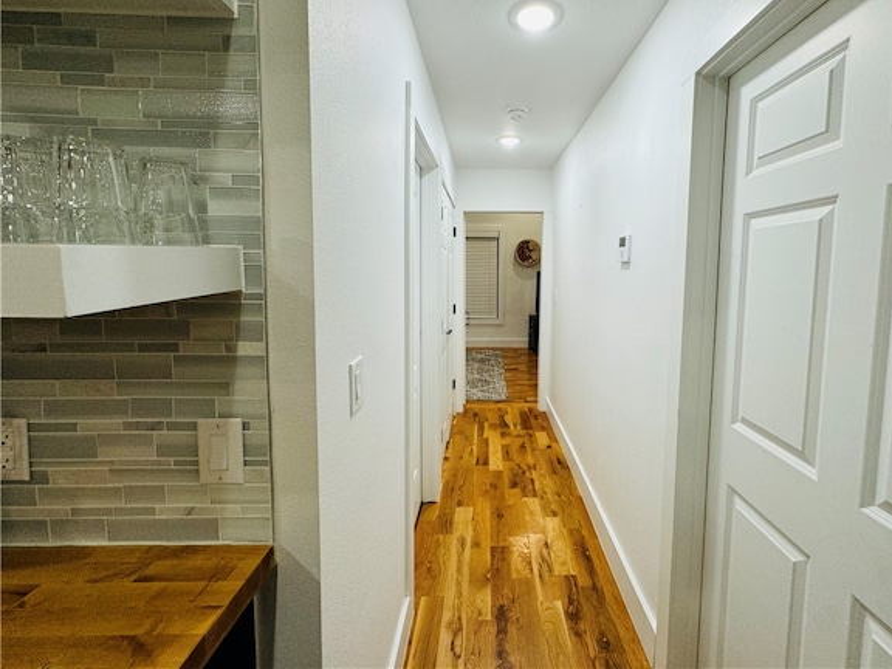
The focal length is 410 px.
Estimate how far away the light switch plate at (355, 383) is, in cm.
95.3
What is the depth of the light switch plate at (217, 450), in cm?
74.1
